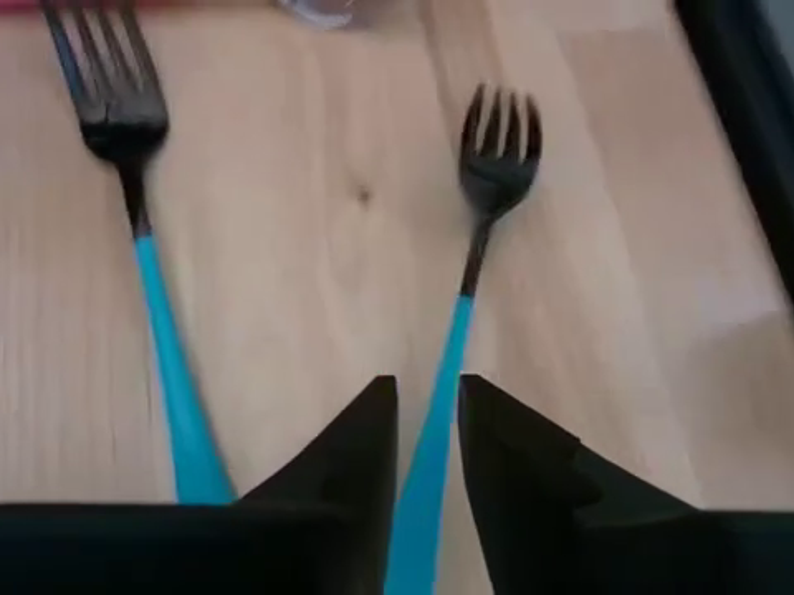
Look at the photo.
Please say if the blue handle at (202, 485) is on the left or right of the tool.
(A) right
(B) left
B
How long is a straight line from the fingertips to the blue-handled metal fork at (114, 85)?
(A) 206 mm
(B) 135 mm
B
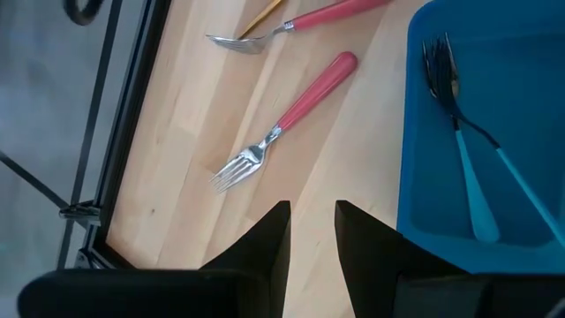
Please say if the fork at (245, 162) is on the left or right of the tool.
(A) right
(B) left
B
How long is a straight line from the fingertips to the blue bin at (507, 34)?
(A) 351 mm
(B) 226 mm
B
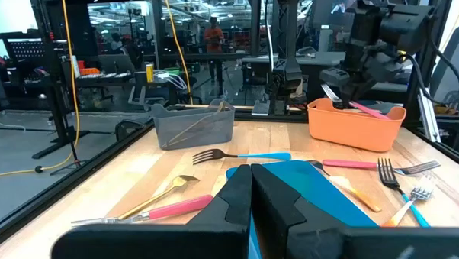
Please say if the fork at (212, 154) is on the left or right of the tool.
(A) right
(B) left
B
